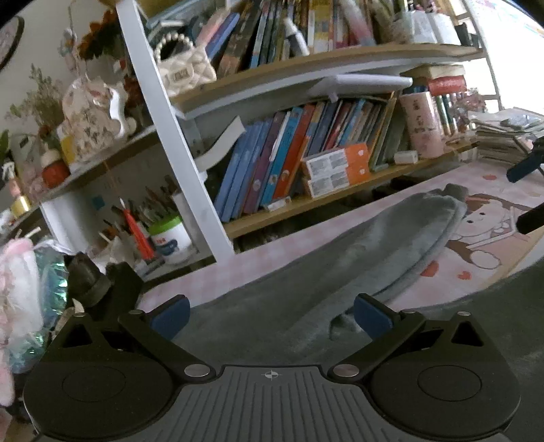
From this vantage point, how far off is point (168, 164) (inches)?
That's 27 in.
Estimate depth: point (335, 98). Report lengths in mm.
466 mm or so.
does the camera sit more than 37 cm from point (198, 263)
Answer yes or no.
yes
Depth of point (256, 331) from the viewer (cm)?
Maybe 26 cm.
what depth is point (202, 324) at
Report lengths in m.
The camera is 0.29 m from point (202, 324).
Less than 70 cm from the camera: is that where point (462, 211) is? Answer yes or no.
yes
